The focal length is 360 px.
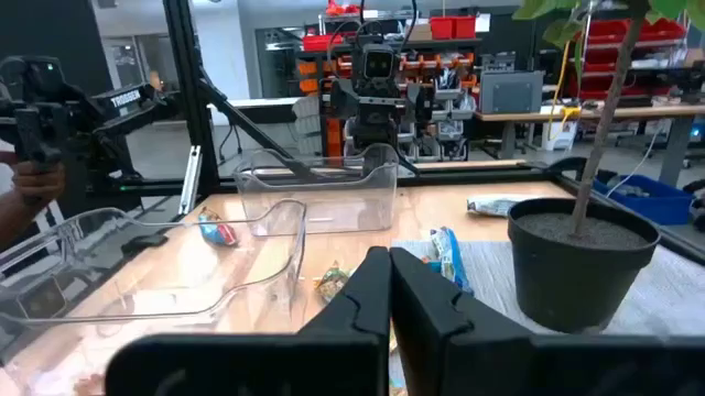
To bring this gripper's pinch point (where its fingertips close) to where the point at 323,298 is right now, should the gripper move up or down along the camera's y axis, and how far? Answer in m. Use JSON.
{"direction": "down", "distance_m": 0.095}

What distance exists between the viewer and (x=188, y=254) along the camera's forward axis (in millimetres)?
513

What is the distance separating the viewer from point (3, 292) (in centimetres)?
33.3

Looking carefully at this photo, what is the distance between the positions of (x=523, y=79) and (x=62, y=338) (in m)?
2.265

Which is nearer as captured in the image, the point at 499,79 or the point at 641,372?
the point at 641,372

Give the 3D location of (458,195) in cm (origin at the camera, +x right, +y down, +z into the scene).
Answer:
(20.9, -0.8, 71.0)

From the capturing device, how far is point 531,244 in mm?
333

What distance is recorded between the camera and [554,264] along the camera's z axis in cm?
32.4

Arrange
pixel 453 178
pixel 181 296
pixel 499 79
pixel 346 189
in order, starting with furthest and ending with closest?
pixel 499 79, pixel 453 178, pixel 346 189, pixel 181 296

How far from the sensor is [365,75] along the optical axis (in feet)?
1.880

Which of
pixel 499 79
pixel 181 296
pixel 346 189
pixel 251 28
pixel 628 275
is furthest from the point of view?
pixel 251 28

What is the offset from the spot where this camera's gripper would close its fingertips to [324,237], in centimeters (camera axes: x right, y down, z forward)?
(-5.8, 4.1, 45.5)

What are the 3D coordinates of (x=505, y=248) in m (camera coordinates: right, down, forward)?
(0.213, 0.069, 0.500)

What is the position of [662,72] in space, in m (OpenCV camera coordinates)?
(2.160, -0.894, 2.467)

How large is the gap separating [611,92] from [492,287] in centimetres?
23.2

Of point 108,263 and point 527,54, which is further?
point 527,54

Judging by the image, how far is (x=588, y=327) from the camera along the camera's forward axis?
33.0 cm

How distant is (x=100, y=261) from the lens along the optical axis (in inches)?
18.64

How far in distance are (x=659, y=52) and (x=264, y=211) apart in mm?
3135

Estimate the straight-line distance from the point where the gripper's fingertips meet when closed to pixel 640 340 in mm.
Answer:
77

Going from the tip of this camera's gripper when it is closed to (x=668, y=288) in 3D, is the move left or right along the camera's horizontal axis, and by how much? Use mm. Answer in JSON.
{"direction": "right", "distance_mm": 346}

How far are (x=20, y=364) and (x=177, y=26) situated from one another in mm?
603

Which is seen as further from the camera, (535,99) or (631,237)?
(535,99)

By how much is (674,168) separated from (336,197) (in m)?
2.858

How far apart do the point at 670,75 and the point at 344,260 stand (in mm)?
3119

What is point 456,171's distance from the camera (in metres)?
0.798

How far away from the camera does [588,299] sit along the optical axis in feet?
1.046
